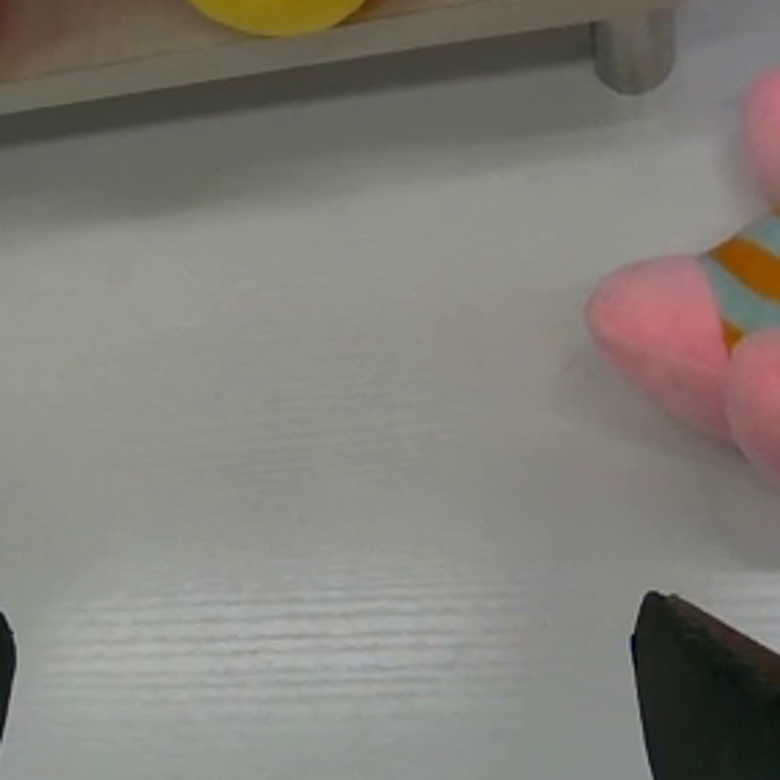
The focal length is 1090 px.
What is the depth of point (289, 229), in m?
0.366
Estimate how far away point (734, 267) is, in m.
0.269
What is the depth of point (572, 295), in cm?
33.2
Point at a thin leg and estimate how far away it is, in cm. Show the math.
Position in the image: (635, 48)
Opposite edges: (594, 53), (674, 53)
Apparent size = 674 - 594 = 80 px
Physical size: about 2.4 cm
Depth = focal length * physical size / apparent size = 1090 * 2.4 / 80 = 32.7 cm
